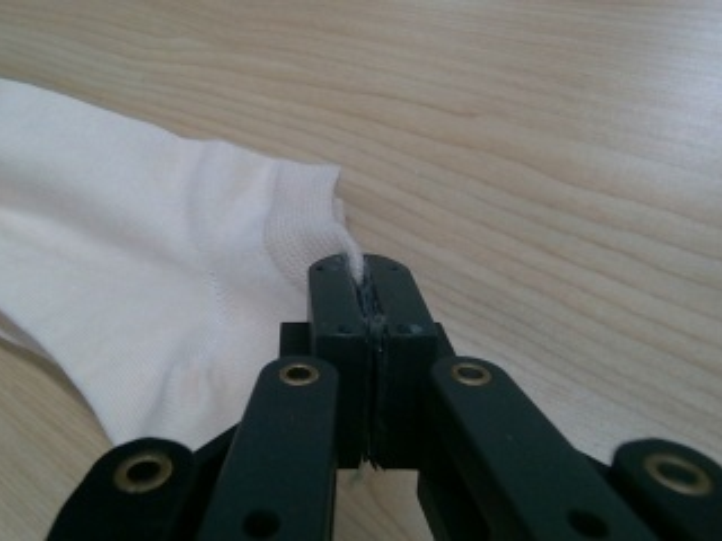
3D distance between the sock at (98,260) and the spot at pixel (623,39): 8 inches.
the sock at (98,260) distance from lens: 6 inches.
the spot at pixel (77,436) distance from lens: 5 inches.
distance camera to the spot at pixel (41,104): 6 inches.
